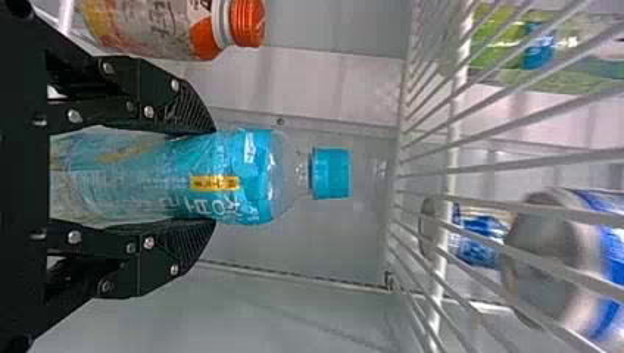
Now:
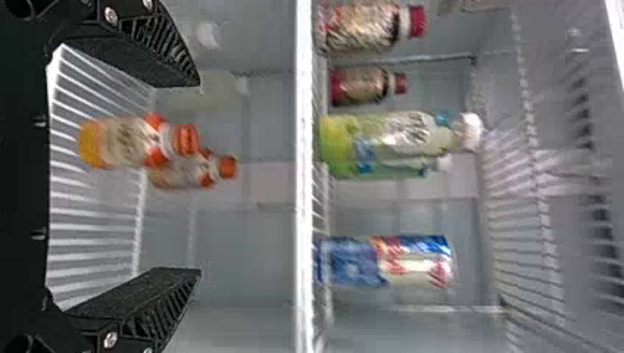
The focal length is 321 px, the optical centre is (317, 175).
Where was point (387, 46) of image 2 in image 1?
out of view
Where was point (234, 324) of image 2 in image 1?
[236, 322]
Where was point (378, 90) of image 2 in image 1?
out of view
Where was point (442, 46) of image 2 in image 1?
out of view
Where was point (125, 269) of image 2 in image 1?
hidden
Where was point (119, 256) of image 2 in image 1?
hidden
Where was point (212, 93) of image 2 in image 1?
out of view
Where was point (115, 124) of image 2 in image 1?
out of view
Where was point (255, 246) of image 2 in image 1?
hidden
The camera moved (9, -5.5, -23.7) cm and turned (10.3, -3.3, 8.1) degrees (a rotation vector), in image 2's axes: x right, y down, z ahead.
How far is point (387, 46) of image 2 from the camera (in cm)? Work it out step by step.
Match in image 1: out of view, so can't triangulate
Depth by eye ≈ 38.6 cm
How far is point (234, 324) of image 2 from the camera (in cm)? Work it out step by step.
Match in image 1: (236, 322)
Lens distortion: small
With the camera's turn undone = (236, 322) rotated by (-10.3, 3.3, -8.1) degrees = (275, 407)
Parallax in y = 407 − 324 = 83 px
Pixels from centre = 407 − 175 = 232 px
Depth = (focal length × move down − pixels from centre × move ahead) ÷ parallax = (321 × (-5.5) − 232 × (-23.7)) ÷ 83 = (-1765.5 − (-5498.4)) ÷ 83 = 3732.9 ÷ 83 = 45.0 cm
